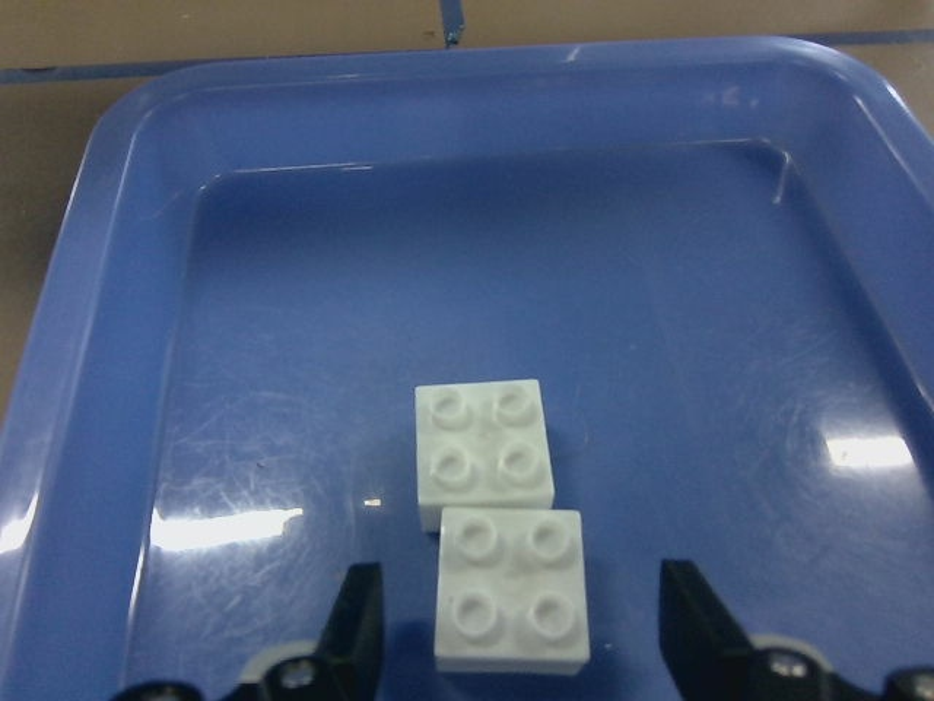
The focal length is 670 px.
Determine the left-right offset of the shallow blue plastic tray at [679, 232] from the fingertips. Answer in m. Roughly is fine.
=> right: 0.06 metres
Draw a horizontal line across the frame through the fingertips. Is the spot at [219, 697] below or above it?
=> below
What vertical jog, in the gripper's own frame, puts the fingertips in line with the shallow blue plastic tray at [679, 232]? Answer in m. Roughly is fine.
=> up: 0.09 metres
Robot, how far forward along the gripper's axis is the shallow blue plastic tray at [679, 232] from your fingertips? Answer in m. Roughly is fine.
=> 0.08 metres
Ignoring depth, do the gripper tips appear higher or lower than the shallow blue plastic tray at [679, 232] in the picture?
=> lower
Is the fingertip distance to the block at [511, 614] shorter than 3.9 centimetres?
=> yes
